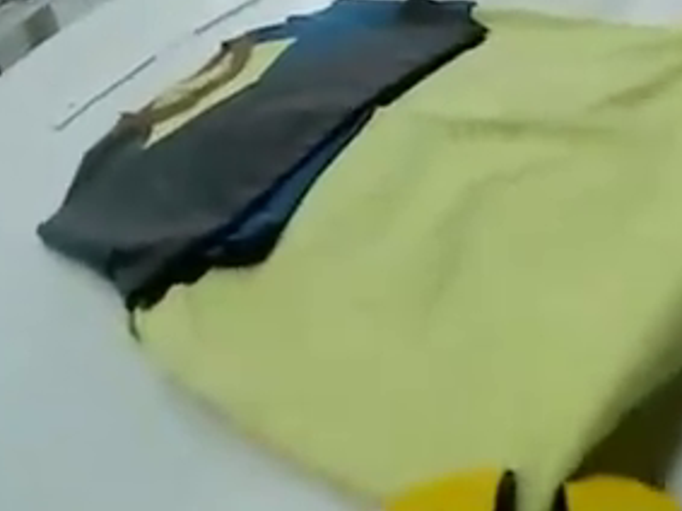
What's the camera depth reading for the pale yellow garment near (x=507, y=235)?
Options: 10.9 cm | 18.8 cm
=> 18.8 cm
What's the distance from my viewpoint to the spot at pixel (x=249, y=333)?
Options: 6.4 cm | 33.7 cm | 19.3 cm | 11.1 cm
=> 19.3 cm
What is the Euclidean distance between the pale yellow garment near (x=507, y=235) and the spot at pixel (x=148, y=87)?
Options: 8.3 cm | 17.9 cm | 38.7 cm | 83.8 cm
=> 38.7 cm
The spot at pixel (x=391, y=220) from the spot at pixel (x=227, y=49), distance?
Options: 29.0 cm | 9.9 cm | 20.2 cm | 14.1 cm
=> 29.0 cm
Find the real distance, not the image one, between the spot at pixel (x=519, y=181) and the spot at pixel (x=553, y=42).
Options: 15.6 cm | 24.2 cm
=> 15.6 cm
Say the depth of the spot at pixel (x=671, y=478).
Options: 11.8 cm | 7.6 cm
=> 11.8 cm
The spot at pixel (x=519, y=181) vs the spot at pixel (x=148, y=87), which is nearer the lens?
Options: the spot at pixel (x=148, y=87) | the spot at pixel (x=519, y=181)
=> the spot at pixel (x=519, y=181)
